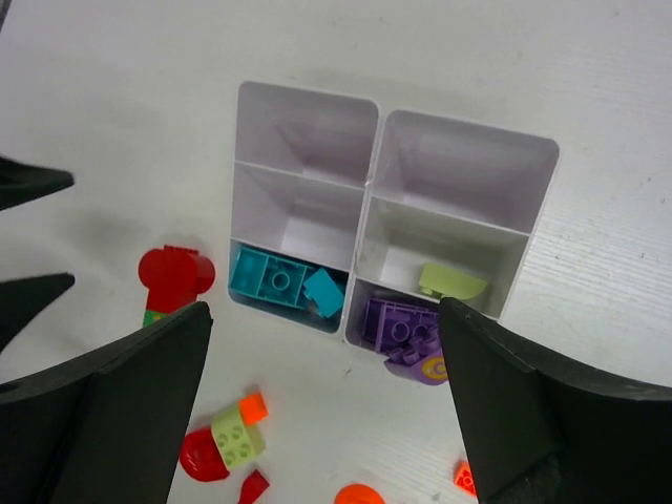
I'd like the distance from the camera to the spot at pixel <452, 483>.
32.9 cm
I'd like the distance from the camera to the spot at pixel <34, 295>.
30.9 cm
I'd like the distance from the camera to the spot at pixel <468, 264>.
33.9 cm
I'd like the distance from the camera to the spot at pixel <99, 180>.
44.2 cm
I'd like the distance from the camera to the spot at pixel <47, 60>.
47.6 cm
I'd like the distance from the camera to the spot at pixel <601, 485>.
6.1 cm
